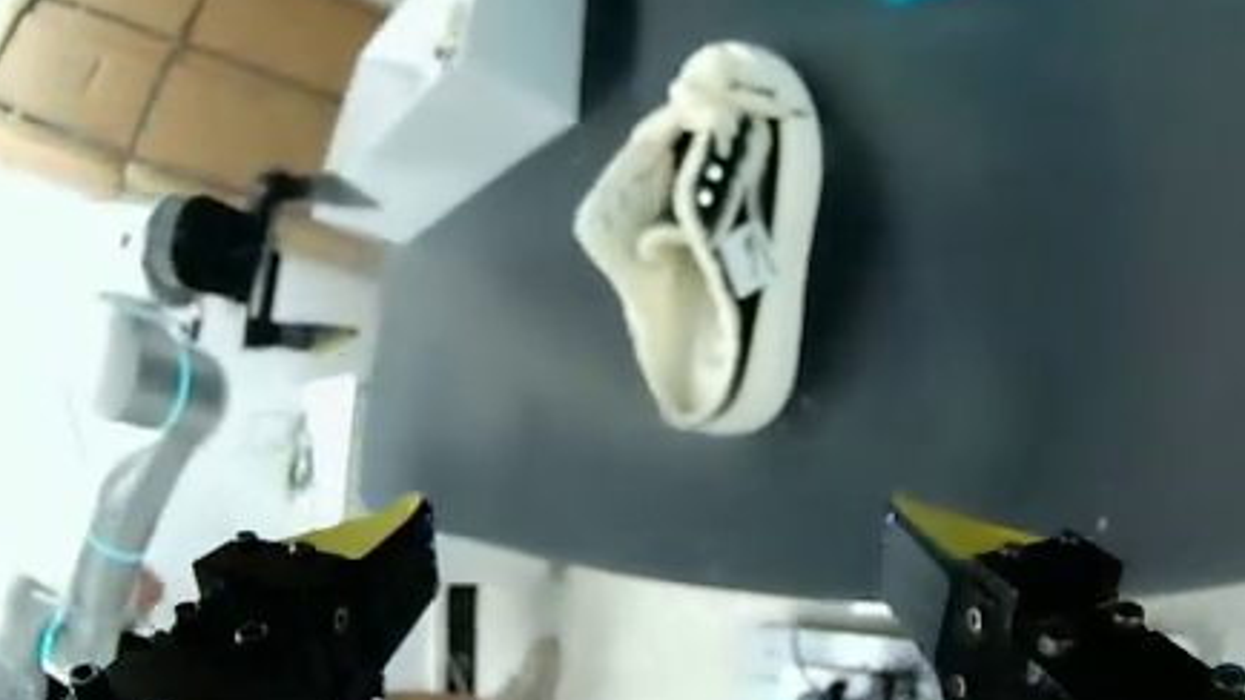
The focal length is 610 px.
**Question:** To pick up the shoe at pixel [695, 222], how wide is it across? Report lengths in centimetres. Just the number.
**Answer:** 13.9

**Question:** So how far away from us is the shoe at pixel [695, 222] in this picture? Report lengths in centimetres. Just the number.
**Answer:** 30.3

